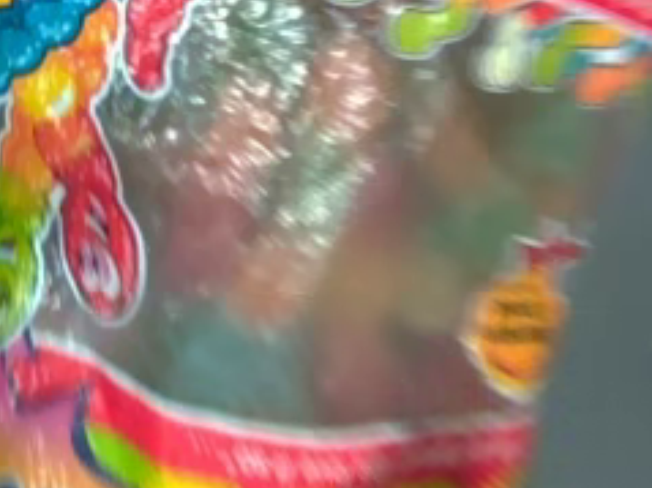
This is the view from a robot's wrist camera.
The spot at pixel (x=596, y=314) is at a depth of 0.177 m.
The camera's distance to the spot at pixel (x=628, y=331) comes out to 0.181 m.
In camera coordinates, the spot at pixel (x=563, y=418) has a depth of 0.182 m.
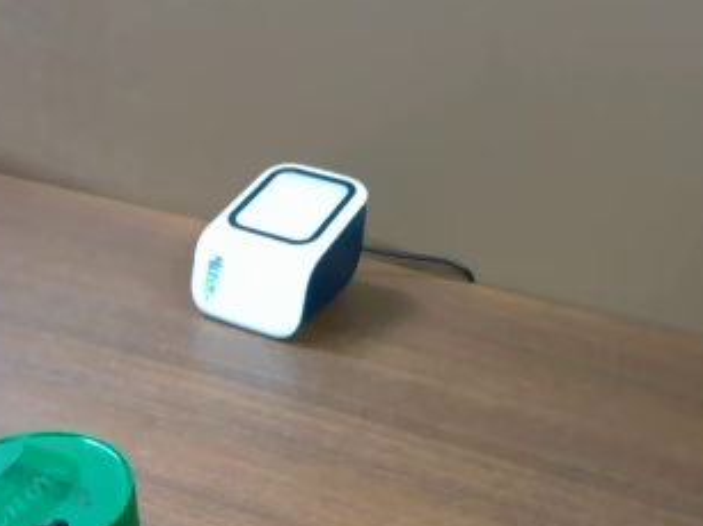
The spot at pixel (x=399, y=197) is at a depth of 0.649 m.
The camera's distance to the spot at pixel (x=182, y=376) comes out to 0.476 m.
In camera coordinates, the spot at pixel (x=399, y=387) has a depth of 0.484 m.
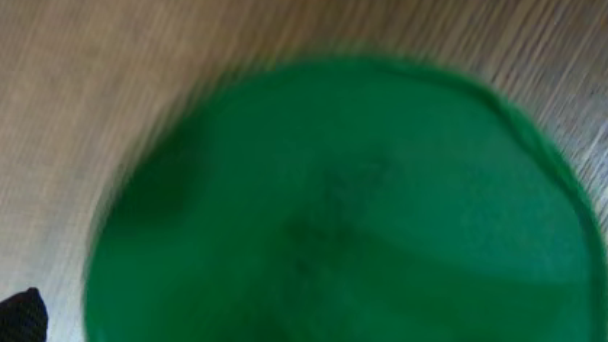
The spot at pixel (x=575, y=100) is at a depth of 0.142 m.
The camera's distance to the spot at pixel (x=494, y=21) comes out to 0.139 m.
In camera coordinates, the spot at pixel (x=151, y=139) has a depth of 0.144 m.
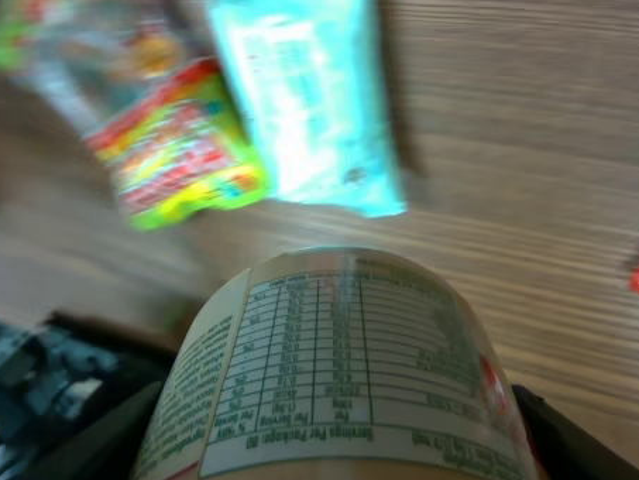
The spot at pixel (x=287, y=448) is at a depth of 0.058 m.
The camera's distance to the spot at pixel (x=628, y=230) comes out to 0.227 m.
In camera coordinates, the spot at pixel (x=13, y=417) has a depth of 0.391 m.
